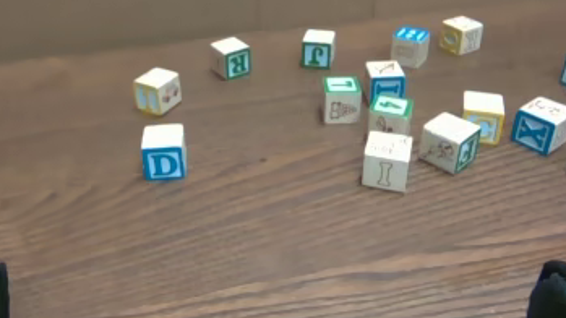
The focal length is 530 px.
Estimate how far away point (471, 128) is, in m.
0.382
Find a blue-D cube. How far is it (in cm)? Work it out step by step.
Position in the image: (162, 153)
Edges: (163, 125), (163, 179)
Size in pixels = 179 - 125 = 54 px
Real size: about 4.0 cm
Distance from the camera = focal length * real size / size in pixels = 530 * 4.0 / 54 = 39.3 cm
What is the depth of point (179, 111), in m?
0.486
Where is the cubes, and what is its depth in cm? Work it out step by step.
Position in the image: (388, 163)
Edges: (382, 188), (390, 134)
Size in pixels = sqrt((390 - 382)^2 + (188 - 134)^2) = 55 px
Real size: about 3.9 cm
Distance from the camera = focal length * real size / size in pixels = 530 * 3.9 / 55 = 37.6 cm
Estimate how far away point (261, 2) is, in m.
0.619
